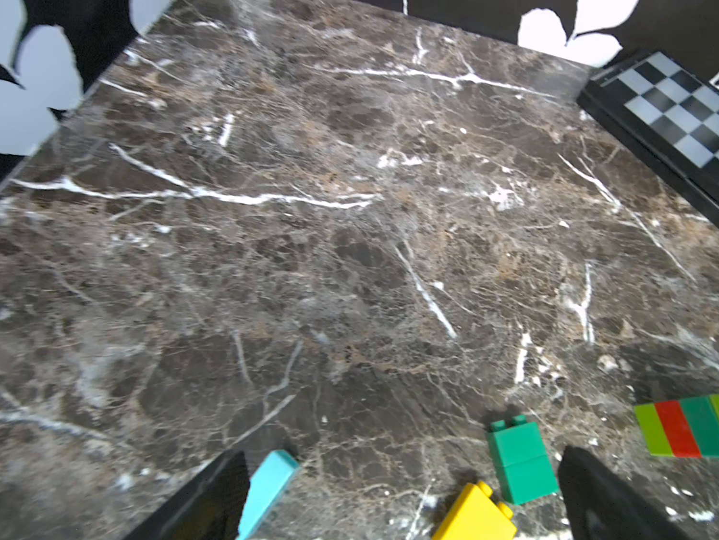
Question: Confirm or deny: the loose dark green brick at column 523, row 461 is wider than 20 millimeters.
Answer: yes

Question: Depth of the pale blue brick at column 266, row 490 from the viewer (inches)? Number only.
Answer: 6.6

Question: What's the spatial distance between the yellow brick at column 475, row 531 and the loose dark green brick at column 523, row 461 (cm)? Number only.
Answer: 4.8

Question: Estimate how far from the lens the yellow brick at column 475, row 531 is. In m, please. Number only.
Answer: 0.185

